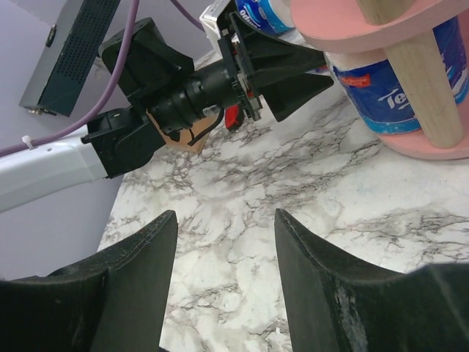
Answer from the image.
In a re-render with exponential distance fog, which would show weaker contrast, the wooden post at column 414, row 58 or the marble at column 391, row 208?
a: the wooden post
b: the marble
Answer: b
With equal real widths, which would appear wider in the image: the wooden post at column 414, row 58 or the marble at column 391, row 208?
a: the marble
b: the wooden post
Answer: b
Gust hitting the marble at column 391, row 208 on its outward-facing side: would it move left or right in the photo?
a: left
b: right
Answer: a
